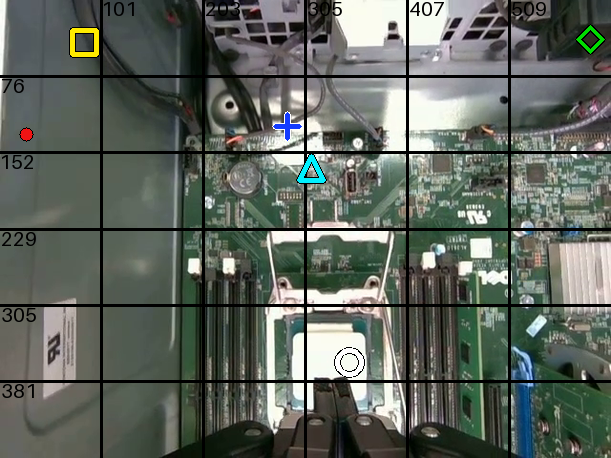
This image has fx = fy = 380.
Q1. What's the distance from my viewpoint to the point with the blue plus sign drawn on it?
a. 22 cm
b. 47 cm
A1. a

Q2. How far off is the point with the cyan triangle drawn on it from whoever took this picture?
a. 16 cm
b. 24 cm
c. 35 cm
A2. b

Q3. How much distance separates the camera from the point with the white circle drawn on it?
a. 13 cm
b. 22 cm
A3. b

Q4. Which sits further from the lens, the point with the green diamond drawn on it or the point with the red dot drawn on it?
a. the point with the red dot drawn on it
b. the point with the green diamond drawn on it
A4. b

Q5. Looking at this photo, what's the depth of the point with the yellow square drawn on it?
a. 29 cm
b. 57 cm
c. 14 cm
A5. c

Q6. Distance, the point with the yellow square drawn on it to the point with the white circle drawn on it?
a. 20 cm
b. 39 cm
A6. a

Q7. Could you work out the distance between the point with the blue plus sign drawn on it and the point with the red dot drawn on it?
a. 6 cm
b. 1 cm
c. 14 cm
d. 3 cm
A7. c

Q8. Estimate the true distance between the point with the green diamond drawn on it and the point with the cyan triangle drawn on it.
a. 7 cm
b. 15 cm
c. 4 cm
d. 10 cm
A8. b

